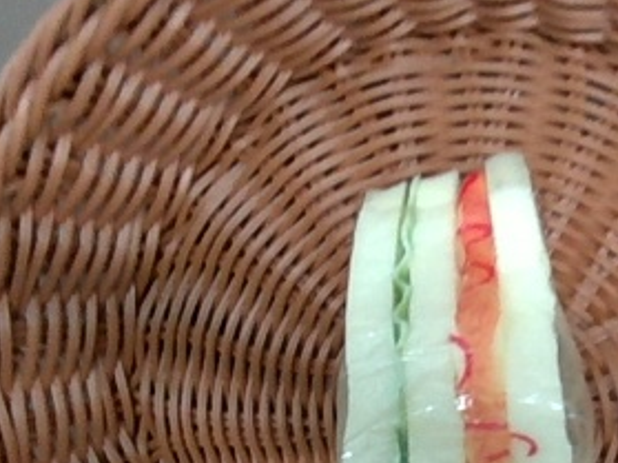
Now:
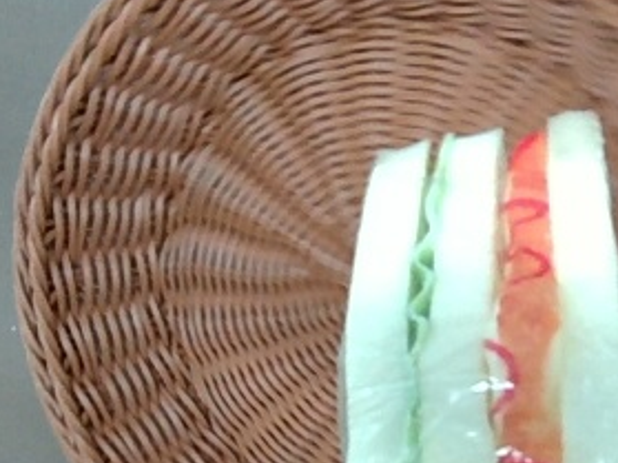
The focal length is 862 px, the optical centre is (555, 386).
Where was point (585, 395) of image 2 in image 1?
moved
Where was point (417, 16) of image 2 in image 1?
[572, 40]
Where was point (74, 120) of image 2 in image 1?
[52, 105]
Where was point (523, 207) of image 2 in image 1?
moved
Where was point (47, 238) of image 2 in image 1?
out of view
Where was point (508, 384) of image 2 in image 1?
moved
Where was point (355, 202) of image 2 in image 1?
hidden
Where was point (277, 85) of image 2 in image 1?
[356, 99]
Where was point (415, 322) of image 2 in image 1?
moved
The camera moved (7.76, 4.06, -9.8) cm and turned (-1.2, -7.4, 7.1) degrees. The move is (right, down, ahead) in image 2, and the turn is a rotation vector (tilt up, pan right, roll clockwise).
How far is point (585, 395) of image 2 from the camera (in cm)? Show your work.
Match in image 1: it moved, so can't triangulate
Depth ≈ 14.2 cm
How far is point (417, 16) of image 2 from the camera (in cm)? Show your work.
Match in image 1: (572, 40)
Lens distortion: small
Without the rotation = (572, 40) rotated by (1.2, 7.4, -7.1) degrees = (640, 10)
Disparity in x = 640 − 417 = 223 px
Pixels from centre = 640 − 555 = 85 px
Depth = (focal length × move right − pixels from centre × move ahead) / disparity = (862 × 7.76 − 85 × (-9.8)) / 223 = (6689.12 − (-833)) / 223 = 7522.12 / 223 = 33.7 cm
